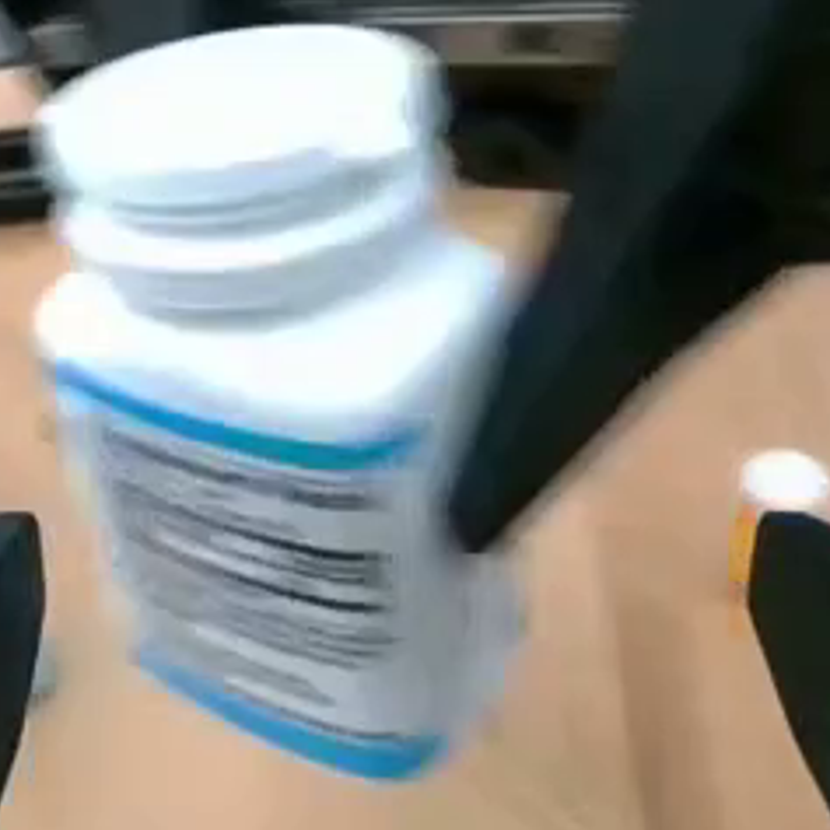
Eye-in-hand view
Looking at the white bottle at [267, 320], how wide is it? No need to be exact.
5 cm

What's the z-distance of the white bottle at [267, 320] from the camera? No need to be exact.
11 cm

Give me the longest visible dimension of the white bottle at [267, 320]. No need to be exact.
9 cm

